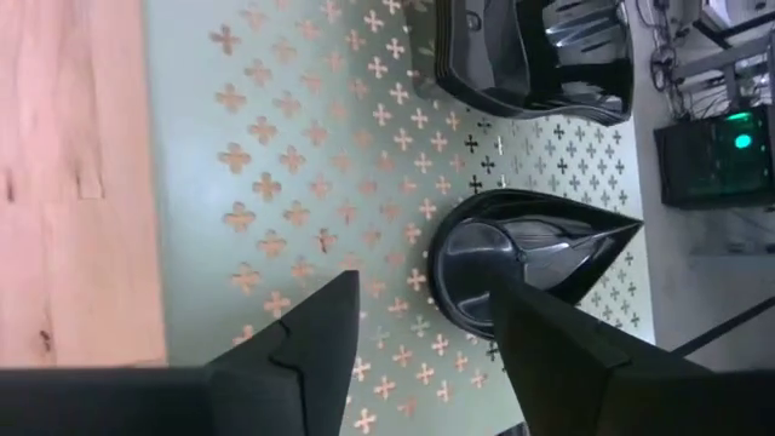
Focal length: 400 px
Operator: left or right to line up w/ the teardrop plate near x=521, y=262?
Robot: right
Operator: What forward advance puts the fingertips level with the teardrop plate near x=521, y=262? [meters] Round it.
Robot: 0.03 meters
